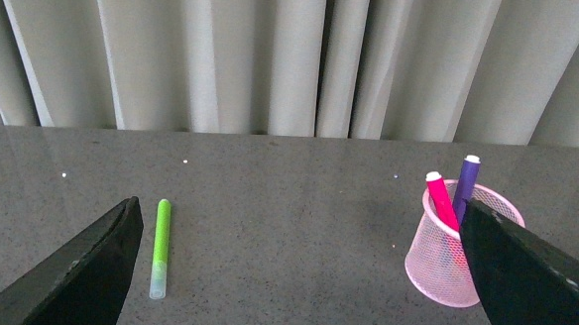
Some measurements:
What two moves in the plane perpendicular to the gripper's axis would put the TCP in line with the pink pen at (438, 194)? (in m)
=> right by 0.156 m, down by 0.164 m
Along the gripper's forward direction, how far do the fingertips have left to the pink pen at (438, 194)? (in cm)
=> 21.0 cm
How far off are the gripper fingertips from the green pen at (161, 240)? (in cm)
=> 37.3 cm
